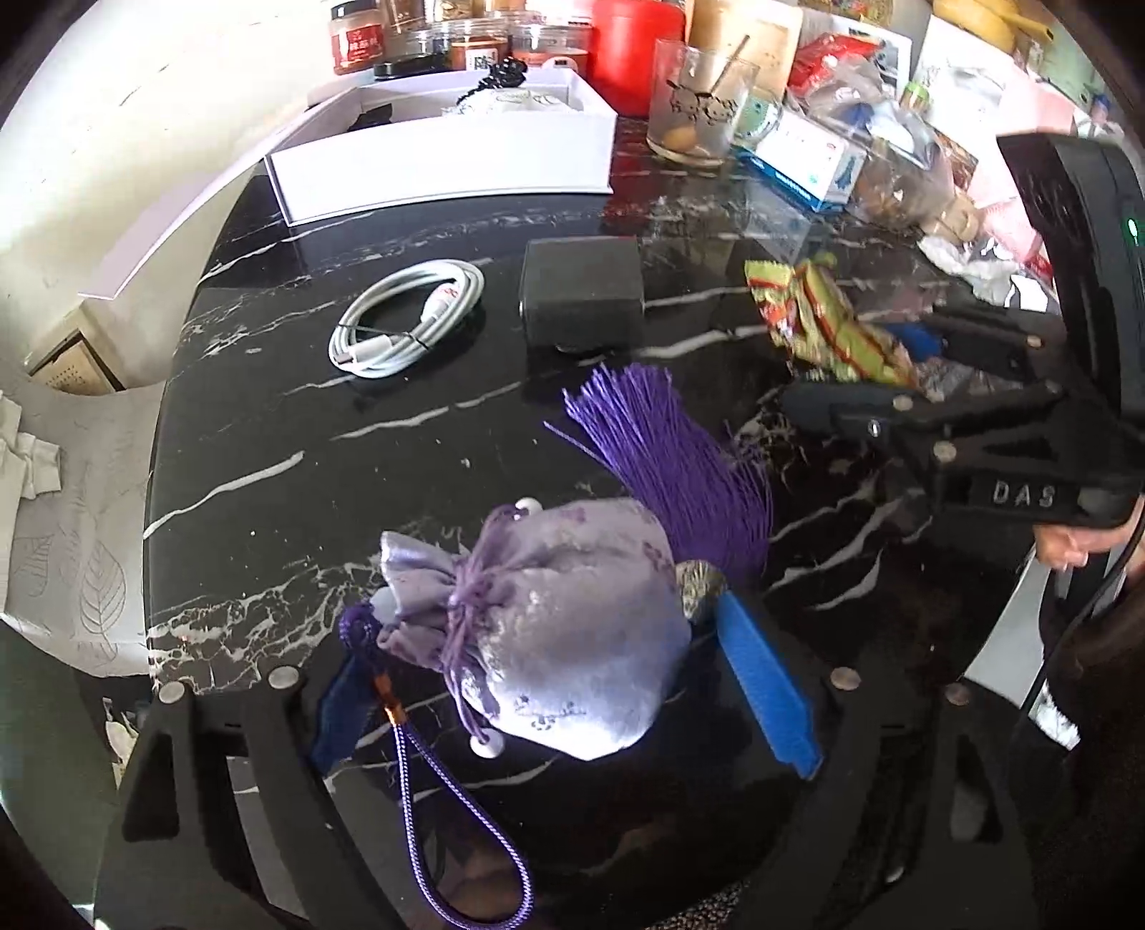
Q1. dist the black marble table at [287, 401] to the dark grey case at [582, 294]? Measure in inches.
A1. Approximately 5.0 inches

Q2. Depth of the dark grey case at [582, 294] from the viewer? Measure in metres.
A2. Approximately 0.147 metres

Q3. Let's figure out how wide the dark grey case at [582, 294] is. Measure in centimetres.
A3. Approximately 4.4 centimetres

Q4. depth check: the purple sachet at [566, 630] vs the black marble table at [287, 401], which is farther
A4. The black marble table

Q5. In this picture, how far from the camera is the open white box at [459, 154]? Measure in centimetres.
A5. Approximately 22.0 centimetres

